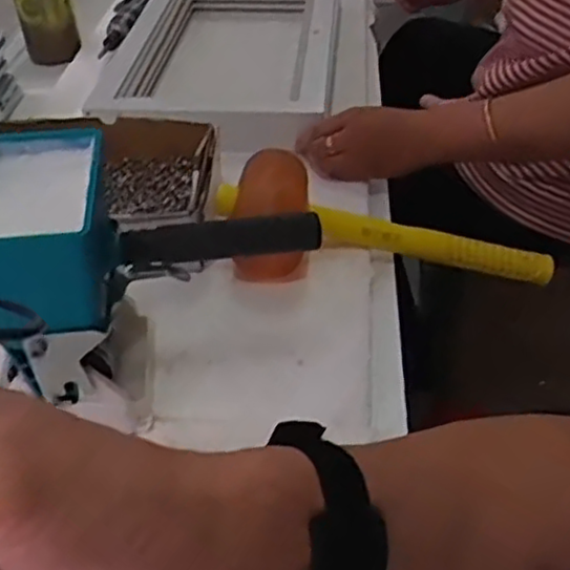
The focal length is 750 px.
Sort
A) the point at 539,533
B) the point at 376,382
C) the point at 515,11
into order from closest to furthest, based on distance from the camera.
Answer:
the point at 539,533 → the point at 376,382 → the point at 515,11

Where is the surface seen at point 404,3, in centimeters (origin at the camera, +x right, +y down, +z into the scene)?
(20.5, -48.2, 125.3)

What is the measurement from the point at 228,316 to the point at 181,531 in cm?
39.6

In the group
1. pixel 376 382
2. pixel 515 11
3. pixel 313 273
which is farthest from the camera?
pixel 515 11

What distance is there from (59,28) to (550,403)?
0.94m

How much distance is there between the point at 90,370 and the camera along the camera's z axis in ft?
1.62

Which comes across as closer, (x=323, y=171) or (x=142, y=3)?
(x=323, y=171)

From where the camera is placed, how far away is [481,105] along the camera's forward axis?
2.322ft

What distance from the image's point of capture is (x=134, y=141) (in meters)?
0.76

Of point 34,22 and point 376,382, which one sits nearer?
point 376,382

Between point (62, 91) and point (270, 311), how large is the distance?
0.52 metres

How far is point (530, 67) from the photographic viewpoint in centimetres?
82.3

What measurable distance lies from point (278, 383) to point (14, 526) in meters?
0.38

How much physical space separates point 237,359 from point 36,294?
18.1 cm

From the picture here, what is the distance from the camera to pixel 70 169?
494mm

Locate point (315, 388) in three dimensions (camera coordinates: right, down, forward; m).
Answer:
(0.023, 0.077, 0.558)

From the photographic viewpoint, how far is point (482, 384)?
1.19 meters

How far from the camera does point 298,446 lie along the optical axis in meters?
0.28

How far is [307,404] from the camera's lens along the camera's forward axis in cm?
55.1

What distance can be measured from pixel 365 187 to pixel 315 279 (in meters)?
0.17

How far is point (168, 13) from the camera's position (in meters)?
1.09

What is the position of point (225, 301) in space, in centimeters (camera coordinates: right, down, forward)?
(-5.0, 1.4, 62.1)

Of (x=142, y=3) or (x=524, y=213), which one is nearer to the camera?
(x=524, y=213)
